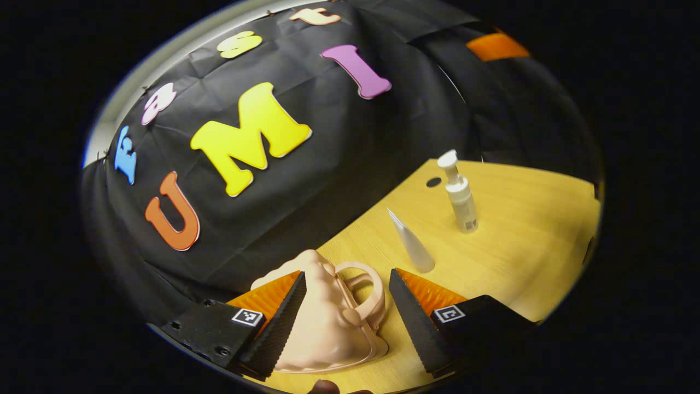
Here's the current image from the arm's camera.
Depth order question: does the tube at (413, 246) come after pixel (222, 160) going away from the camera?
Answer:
no
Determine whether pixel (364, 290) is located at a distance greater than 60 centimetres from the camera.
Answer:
no
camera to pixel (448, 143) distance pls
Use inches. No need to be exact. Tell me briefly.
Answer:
Seen from the camera, pixel (448, 143) lies at a depth of 27 inches.
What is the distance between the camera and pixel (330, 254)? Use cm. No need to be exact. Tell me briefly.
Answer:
Seen from the camera, pixel (330, 254) lies at a depth of 52 centimetres.
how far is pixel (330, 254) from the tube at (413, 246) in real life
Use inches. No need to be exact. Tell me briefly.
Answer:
The distance of the tube at (413, 246) from pixel (330, 254) is about 13 inches.
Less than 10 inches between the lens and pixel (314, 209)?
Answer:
no
